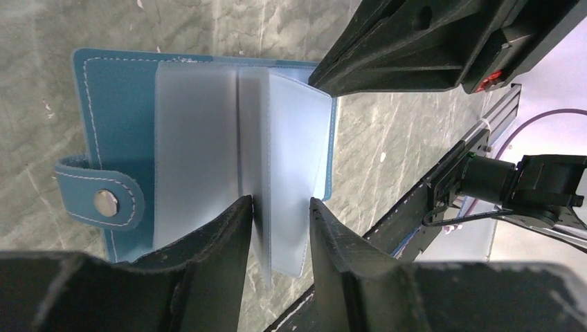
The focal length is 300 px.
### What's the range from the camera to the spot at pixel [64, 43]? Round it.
4 inches

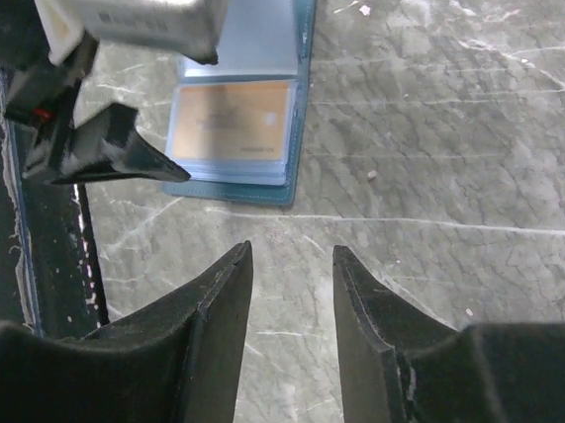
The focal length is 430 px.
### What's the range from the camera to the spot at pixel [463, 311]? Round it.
9 inches

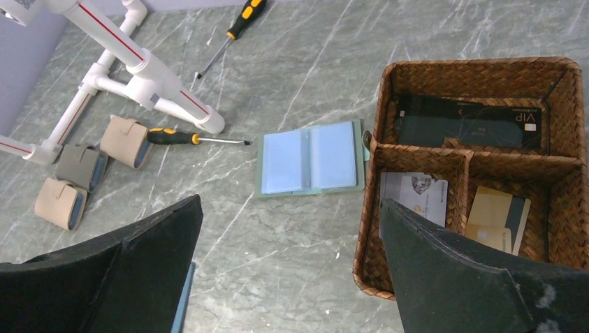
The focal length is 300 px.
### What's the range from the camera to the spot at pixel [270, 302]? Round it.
15 inches

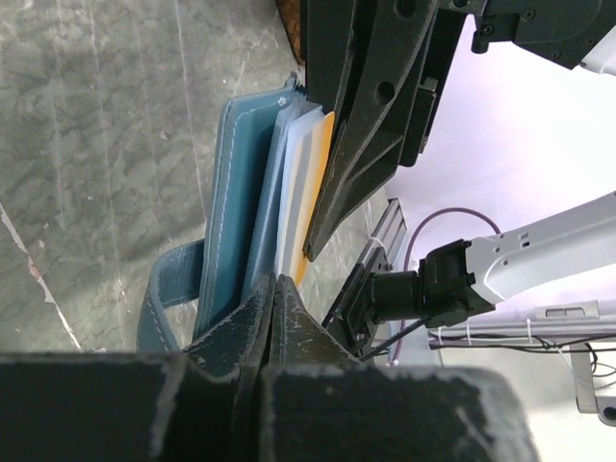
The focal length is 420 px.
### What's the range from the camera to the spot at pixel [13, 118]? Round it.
7 inches

